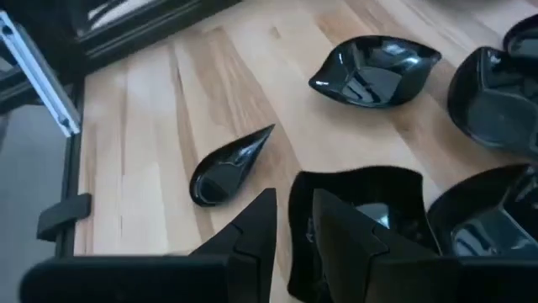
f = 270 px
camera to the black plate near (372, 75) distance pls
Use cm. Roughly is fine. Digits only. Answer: 23
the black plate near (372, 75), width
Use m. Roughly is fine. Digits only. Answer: 0.08
